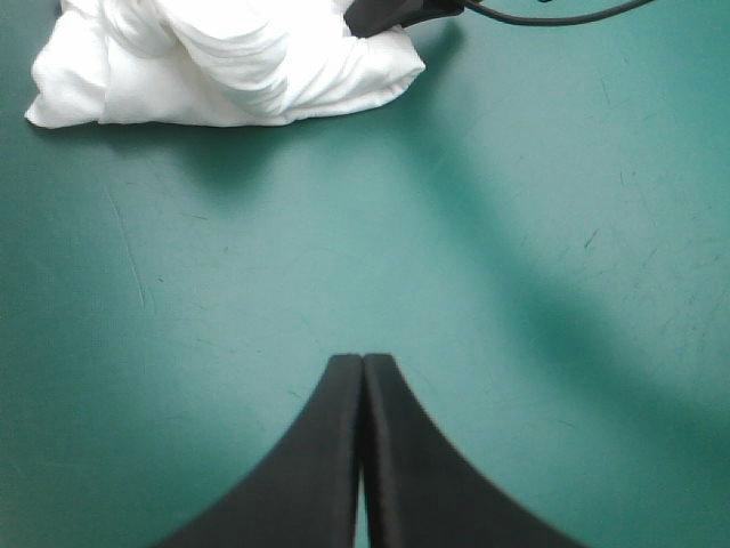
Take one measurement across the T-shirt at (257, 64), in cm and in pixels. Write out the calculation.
Actual size ≈ 24.2 cm
Endpoints: (33, 64), (423, 64)
Size in the image = 423 − 33 = 390 px
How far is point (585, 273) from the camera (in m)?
0.401
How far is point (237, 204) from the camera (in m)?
0.356
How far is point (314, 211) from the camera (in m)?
0.366
